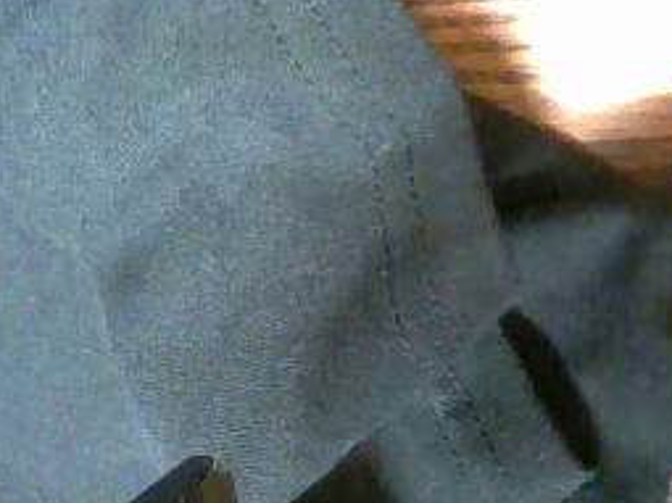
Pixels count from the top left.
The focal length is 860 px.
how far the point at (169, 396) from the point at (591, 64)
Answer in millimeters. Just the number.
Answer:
94
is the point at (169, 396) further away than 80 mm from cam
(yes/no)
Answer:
Yes.
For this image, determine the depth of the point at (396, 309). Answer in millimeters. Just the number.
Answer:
146
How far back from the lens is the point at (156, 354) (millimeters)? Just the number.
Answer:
157
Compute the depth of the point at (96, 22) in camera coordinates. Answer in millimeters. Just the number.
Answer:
153
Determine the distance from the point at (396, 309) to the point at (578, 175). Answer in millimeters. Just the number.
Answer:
40
